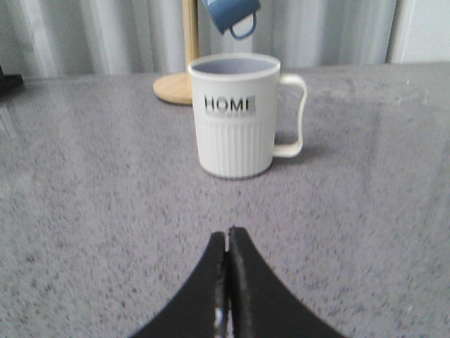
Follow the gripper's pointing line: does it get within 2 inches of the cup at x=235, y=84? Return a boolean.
True
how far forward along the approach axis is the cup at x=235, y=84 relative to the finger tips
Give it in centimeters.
17.3 centimeters in the pointing direction.
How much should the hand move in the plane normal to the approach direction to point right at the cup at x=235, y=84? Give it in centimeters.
You'd move 0.8 centimeters to the right and 3.3 centimeters up.
